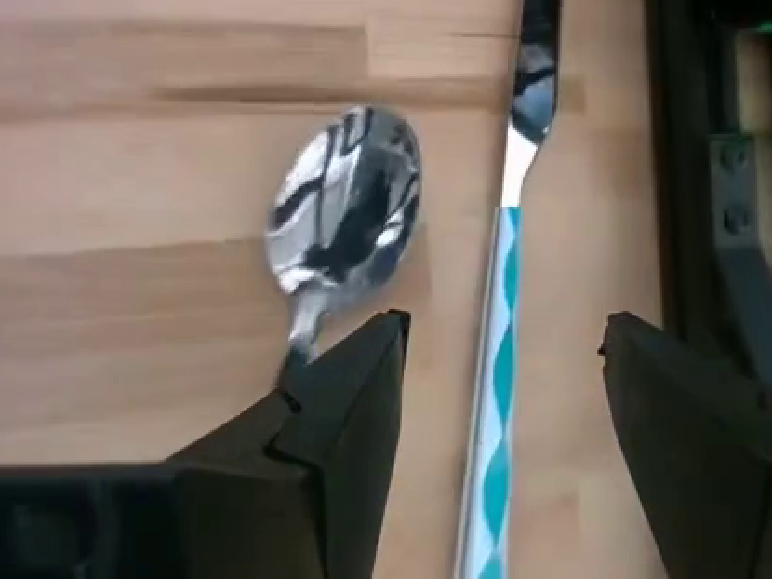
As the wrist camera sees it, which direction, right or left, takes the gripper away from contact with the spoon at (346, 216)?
Right
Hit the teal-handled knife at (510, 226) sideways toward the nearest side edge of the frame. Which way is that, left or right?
Right
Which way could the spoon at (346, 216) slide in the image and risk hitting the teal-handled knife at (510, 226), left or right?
Right
